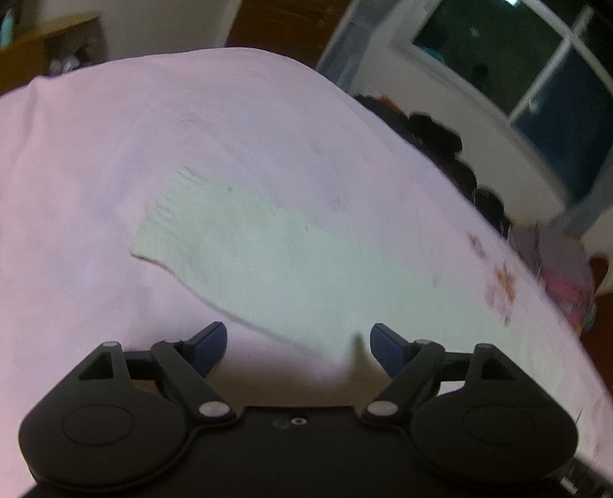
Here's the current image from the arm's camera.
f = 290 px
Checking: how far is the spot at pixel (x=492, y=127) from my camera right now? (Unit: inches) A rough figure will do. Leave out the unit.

53

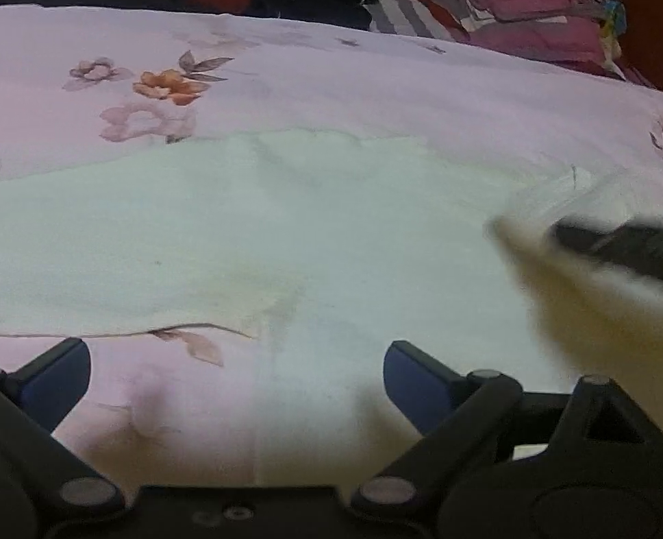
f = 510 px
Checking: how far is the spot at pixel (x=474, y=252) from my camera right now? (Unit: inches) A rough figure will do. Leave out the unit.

12

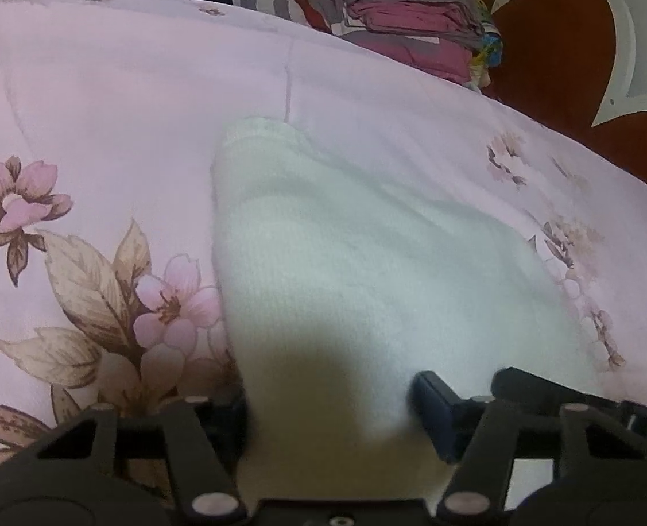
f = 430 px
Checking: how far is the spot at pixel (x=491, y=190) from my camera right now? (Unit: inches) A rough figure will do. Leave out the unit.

13

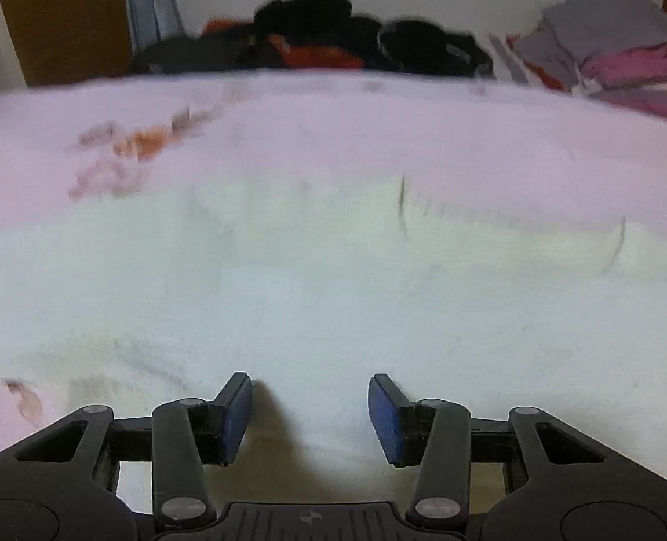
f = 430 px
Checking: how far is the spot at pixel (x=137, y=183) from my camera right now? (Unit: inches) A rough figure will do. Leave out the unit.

10

